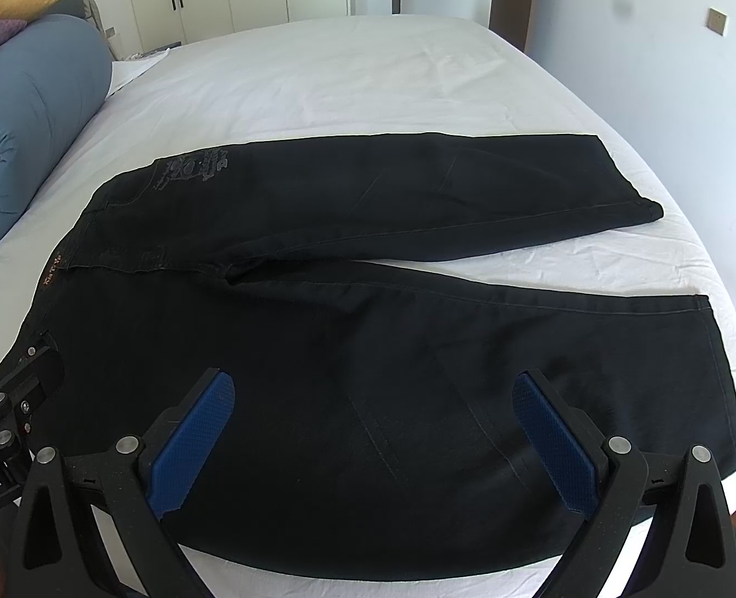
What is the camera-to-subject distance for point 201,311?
0.805 feet

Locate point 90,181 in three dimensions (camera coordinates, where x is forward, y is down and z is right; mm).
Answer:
(441, -203, -510)

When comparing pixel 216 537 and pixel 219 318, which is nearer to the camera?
pixel 216 537

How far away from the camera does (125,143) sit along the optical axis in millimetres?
507

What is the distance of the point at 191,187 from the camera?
0.348m

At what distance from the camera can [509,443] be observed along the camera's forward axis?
18.7cm

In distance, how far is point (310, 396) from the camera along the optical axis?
0.687ft

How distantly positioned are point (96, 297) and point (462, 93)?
1.961ft

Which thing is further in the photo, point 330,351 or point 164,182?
point 164,182

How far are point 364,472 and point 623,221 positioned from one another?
360 mm

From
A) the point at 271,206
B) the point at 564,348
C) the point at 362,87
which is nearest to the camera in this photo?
the point at 564,348

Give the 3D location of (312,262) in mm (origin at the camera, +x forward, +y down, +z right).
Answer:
(261, -28, -43)

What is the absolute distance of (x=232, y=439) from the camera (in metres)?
0.193

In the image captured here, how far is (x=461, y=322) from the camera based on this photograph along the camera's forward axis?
234mm

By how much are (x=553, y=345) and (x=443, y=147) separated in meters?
0.255

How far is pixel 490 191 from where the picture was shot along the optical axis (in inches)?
12.42

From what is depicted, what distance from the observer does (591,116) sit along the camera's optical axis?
0.447 meters

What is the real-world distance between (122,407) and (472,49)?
36.03 inches

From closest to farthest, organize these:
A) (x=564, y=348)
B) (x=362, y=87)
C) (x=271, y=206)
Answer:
(x=564, y=348) → (x=271, y=206) → (x=362, y=87)

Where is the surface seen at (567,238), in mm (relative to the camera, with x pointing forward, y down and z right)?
(290, -57, 196)

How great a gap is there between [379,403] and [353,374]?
0.025m

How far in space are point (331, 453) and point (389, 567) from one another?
0.260ft

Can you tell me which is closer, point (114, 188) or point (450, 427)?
point (450, 427)
